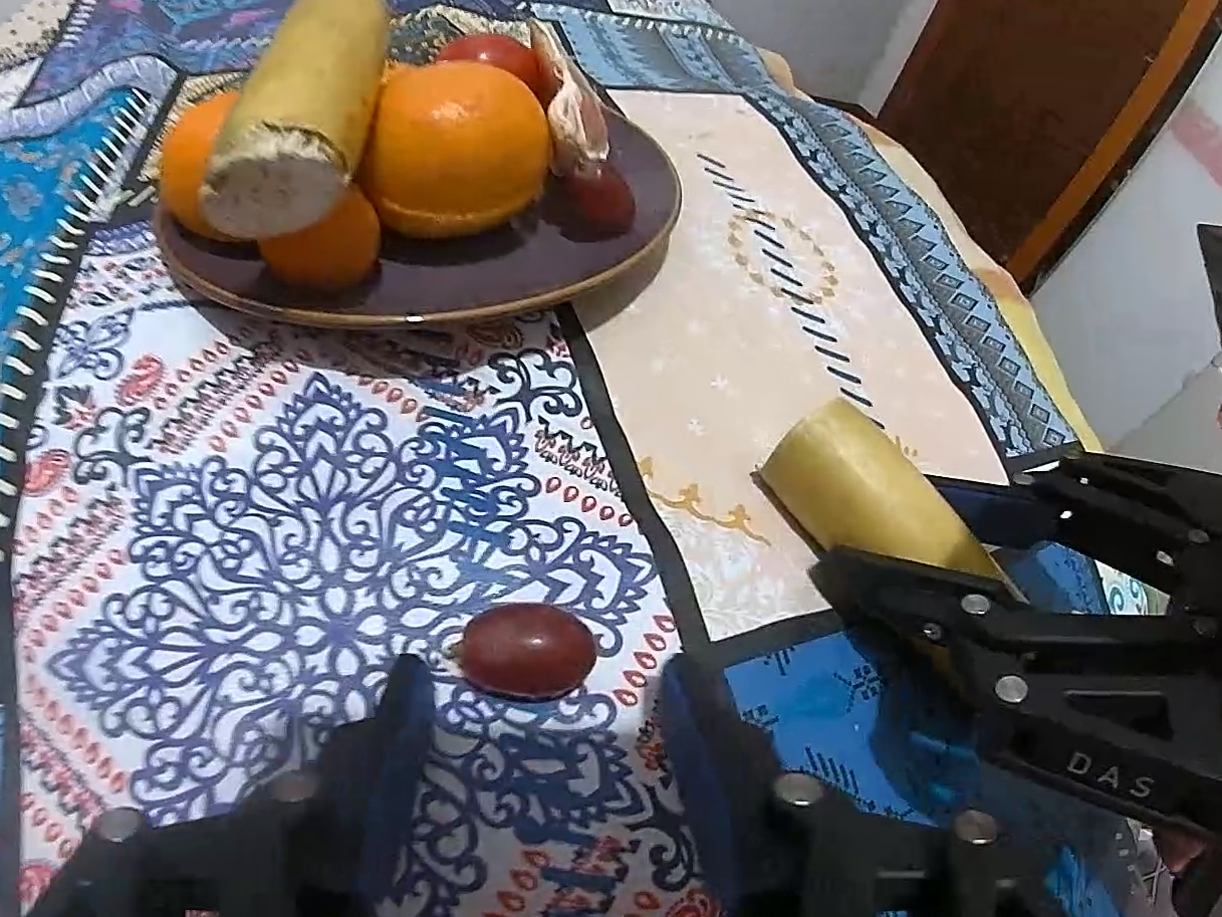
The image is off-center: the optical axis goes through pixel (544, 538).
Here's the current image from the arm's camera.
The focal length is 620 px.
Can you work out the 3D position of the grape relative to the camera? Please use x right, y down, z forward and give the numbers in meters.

(-0.004, 0.025, 0.123)

